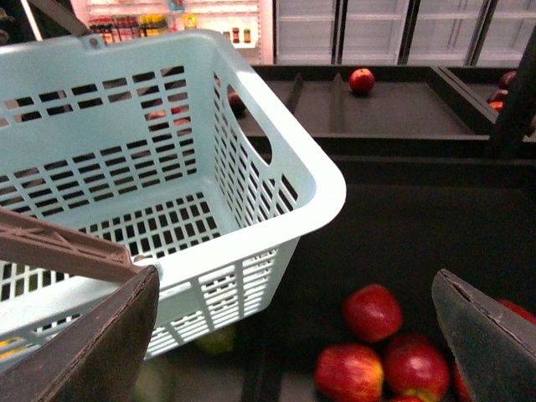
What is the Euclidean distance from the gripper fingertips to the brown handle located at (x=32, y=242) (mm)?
103

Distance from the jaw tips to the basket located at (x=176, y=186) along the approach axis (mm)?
325

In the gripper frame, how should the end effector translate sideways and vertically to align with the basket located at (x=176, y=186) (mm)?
133 left / 133 down

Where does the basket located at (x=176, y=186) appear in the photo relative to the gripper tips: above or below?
above

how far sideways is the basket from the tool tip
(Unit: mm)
133 left

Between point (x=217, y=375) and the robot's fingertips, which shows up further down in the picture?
point (x=217, y=375)

